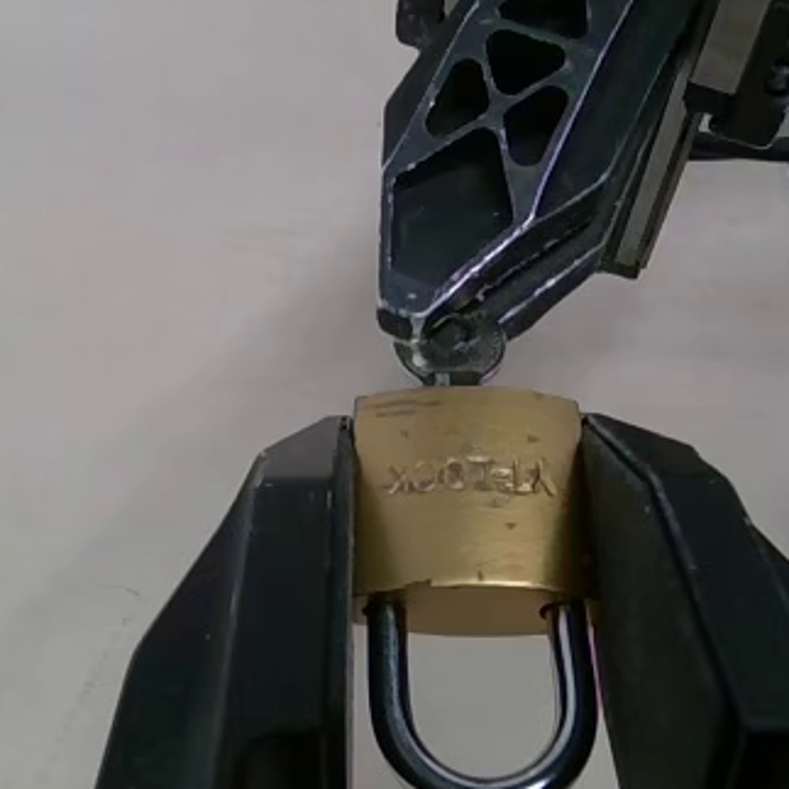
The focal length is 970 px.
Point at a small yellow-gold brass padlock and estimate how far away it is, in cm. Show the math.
Position in the image: (470, 484)
Opposite edges: (471, 387), (471, 633)
Apparent span = 633 − 387 = 246 px
Actual span ≈ 2.5 cm
Depth = focal length × actual span ÷ apparent span = 970 × 2.5 ÷ 246 = 9.9 cm
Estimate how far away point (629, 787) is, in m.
0.082
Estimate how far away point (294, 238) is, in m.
0.318
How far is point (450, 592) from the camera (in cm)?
9.0
